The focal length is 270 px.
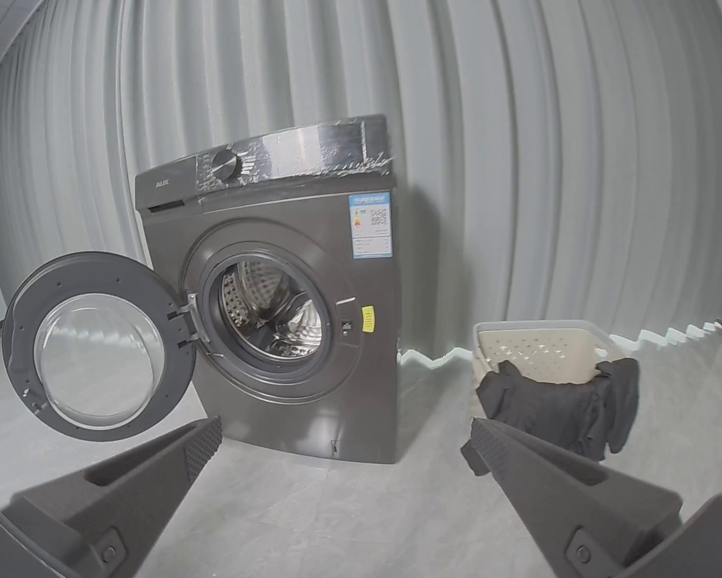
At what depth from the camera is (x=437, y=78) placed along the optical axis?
2.512 feet

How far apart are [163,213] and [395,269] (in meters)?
0.530

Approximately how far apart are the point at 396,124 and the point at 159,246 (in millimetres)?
851

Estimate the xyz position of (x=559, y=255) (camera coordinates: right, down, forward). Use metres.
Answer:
(0.826, -0.137, 0.989)

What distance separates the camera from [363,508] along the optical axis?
1.904 feet

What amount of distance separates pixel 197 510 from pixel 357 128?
3.246ft

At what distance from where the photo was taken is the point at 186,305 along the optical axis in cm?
58.2

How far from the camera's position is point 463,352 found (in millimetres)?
1187

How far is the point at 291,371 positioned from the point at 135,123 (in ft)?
4.550

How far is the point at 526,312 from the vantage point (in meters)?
1.049

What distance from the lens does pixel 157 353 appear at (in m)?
0.529

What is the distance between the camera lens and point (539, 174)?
2.824ft

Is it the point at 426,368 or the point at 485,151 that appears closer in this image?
the point at 485,151

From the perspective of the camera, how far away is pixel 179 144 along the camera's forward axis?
0.937 m

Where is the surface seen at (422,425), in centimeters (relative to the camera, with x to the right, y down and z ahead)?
(21.0, 45.3, 84.1)

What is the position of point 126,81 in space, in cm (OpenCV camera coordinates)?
(-111.7, -101.6, 81.5)

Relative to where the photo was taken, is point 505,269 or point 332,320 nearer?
point 332,320

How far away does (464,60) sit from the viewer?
78.1 cm

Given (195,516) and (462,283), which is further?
(462,283)

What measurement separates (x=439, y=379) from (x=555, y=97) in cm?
116.9

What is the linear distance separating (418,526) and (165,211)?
95.4 cm
